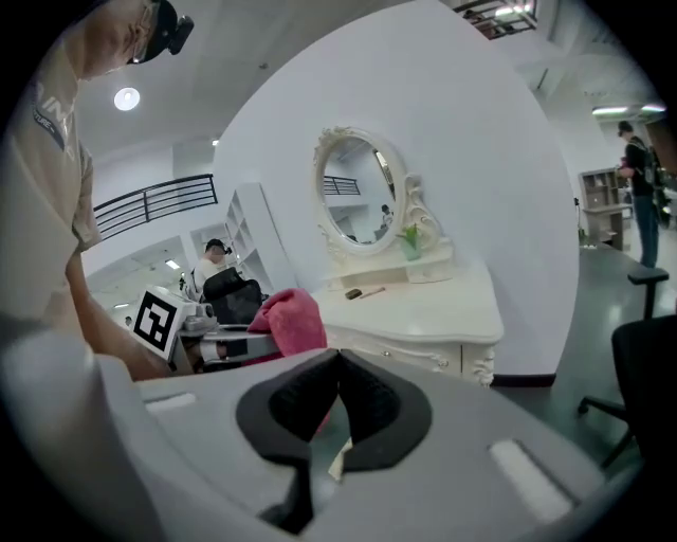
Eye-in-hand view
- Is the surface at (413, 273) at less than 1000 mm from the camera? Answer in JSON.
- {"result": true}
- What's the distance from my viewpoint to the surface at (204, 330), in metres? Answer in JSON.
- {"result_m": 0.151}
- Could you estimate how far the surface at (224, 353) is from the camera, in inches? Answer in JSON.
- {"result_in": 5.8}
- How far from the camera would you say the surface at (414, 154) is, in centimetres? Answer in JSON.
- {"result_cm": 57.2}
